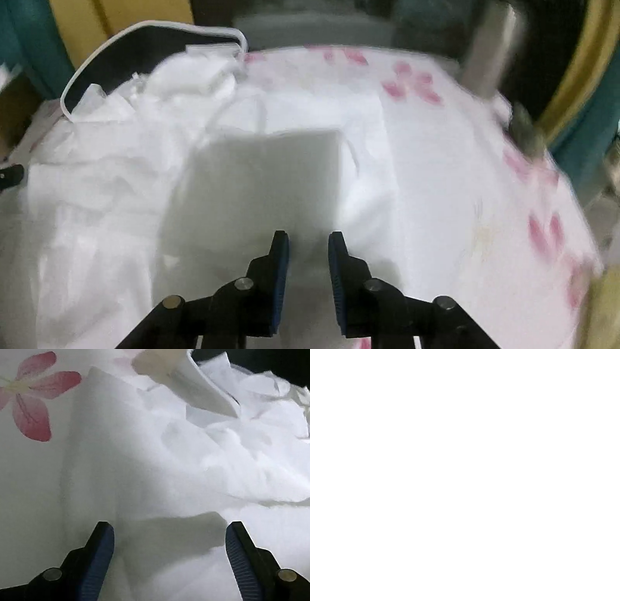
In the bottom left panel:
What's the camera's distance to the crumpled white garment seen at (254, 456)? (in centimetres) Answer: 18.5 centimetres
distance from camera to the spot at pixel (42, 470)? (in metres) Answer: 0.144 metres
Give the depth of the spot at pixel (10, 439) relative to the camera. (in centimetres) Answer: 14.6 centimetres
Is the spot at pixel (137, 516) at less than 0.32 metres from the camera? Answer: yep
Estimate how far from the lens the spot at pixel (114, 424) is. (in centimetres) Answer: 16.8 centimetres
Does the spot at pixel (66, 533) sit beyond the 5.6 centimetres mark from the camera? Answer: yep
